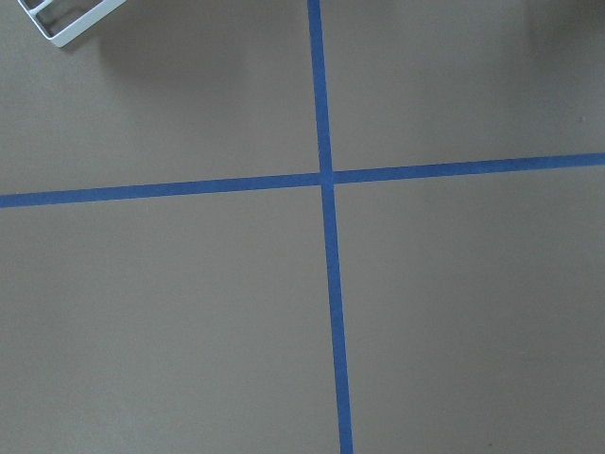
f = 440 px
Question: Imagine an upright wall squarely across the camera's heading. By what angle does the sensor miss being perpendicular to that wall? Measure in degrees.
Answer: 1

